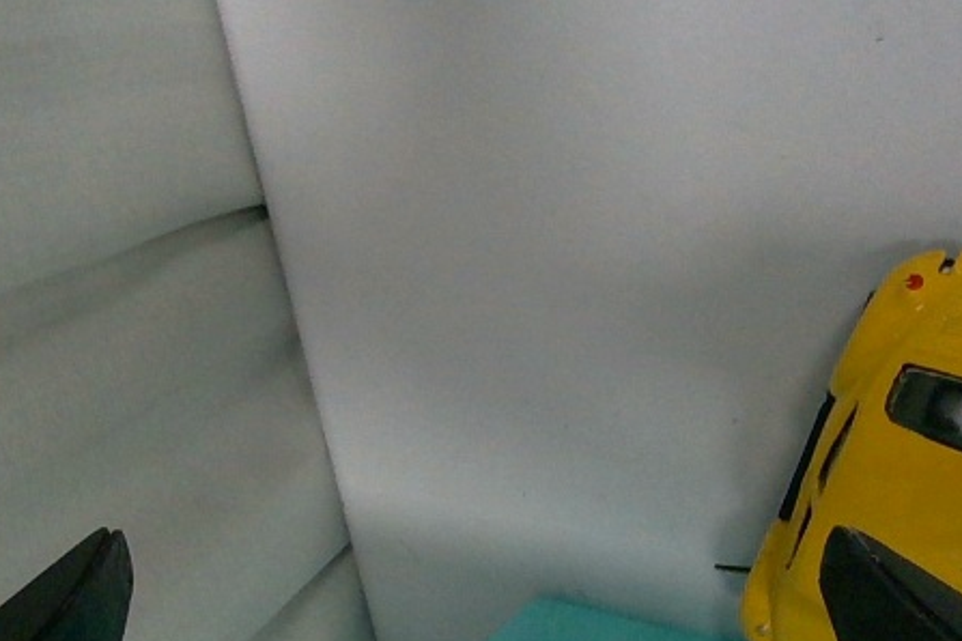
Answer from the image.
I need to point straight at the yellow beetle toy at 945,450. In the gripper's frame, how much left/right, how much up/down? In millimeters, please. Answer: right by 91 and down by 22
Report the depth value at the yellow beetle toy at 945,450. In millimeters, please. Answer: 152
